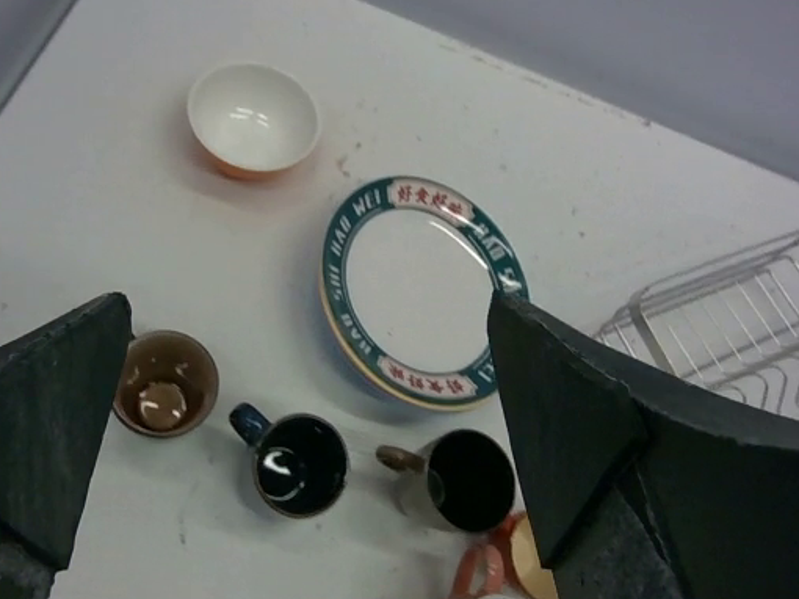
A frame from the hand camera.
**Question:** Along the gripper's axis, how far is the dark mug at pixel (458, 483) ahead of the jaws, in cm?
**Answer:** 7.5

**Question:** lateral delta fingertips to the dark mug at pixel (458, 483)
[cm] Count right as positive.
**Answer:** 9.3

